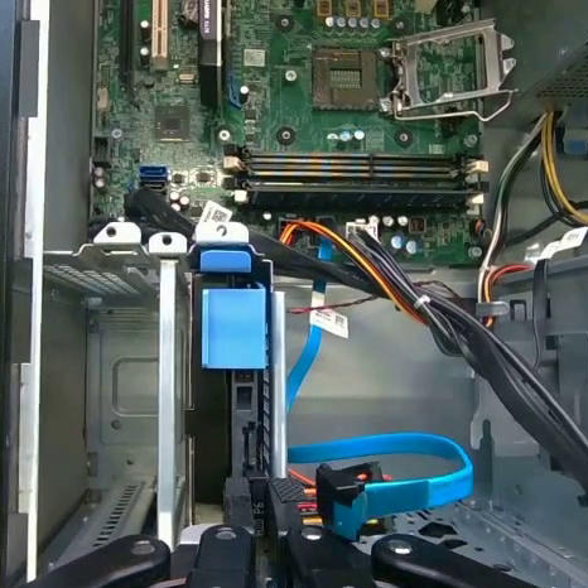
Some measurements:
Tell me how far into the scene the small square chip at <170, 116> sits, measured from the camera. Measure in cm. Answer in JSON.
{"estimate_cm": 31.0}

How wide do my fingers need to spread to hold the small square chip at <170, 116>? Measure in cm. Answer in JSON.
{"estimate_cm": 2.1}

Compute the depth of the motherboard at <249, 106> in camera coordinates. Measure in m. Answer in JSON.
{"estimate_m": 0.313}

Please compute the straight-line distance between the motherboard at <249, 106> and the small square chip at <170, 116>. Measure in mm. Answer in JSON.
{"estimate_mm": 49}

